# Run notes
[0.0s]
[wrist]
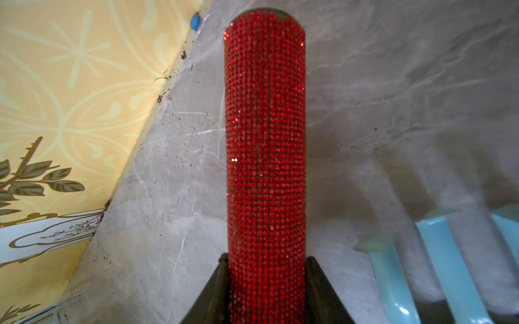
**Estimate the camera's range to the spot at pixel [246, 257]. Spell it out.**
Six centimetres

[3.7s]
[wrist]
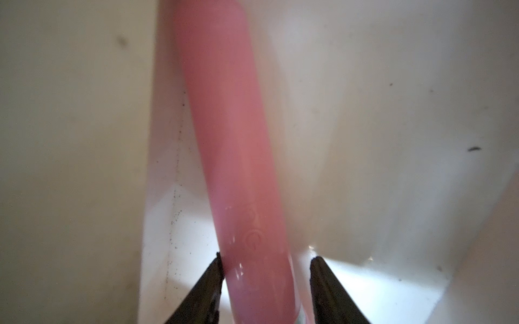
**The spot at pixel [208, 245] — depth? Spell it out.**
Twelve centimetres

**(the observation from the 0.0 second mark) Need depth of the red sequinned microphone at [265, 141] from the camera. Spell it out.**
Six centimetres

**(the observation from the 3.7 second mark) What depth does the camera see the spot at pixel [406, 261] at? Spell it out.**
Ten centimetres

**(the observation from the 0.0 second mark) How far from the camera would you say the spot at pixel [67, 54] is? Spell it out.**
Fifteen centimetres

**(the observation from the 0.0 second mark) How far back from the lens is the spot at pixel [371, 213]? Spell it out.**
Ten centimetres

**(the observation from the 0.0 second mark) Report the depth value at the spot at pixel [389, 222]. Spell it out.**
Ten centimetres

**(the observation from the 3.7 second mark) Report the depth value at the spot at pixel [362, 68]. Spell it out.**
Eight centimetres

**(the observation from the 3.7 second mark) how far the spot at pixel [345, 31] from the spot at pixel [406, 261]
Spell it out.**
Eleven centimetres

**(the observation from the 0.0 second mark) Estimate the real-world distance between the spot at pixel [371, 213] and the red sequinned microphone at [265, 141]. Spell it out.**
Eight centimetres

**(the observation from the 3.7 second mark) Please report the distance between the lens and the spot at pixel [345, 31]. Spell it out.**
Eight centimetres

